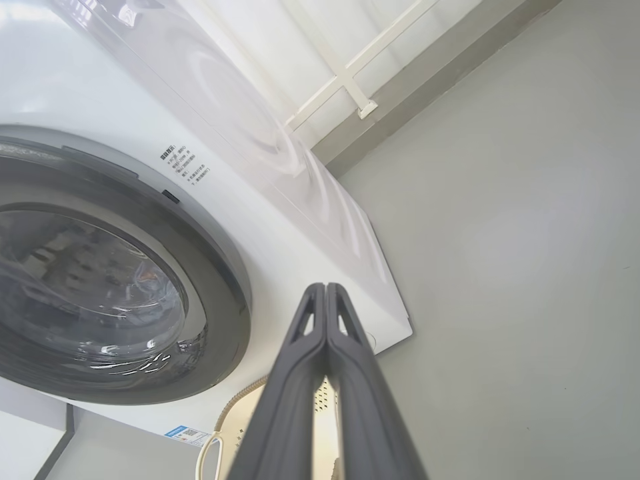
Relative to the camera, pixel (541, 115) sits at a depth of 0.776 m.
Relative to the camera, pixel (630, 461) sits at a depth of 0.327 m.
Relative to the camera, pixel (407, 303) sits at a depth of 0.678 m.
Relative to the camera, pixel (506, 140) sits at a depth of 0.798 m.
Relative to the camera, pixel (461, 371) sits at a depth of 0.515 m.
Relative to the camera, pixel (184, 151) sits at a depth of 0.362 m.
